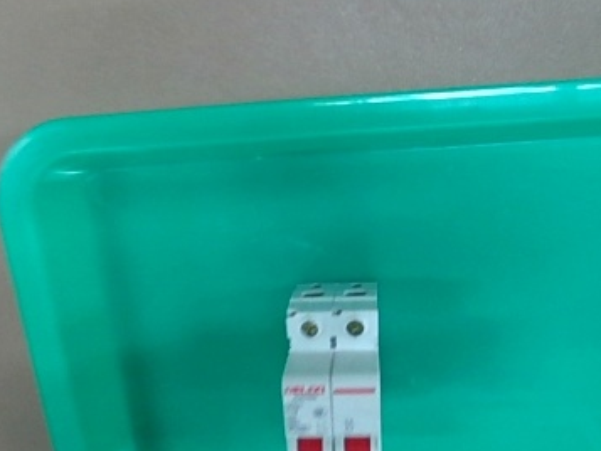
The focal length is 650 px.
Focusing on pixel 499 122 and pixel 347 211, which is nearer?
pixel 499 122

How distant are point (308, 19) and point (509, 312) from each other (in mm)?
149

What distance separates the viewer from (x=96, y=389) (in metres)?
0.29

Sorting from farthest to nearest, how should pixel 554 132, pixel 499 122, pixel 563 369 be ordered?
pixel 563 369
pixel 554 132
pixel 499 122

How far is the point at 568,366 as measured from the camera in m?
0.28

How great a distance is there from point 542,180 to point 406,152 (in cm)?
5.8

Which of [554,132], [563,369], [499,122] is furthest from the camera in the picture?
[563,369]

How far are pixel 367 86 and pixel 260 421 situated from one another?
161 millimetres

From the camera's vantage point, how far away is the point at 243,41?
0.881 feet

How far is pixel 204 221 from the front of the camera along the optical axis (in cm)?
28.6

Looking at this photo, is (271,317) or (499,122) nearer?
(499,122)

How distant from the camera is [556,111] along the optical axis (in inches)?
9.05

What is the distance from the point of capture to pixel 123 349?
30.4cm

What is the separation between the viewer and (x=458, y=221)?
0.897 feet

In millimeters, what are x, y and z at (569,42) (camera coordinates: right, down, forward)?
(106, -71, 254)

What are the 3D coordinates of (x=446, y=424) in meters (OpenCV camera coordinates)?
(0.069, 0.094, 0.296)

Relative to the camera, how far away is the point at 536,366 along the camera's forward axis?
284mm

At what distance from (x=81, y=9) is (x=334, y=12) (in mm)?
100

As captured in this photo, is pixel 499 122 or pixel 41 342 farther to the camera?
pixel 41 342

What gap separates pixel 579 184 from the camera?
0.865 feet

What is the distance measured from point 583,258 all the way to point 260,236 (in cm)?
13.9

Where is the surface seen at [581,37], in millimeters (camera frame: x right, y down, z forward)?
(110, -73, 253)

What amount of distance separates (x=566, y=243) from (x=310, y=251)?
0.359ft
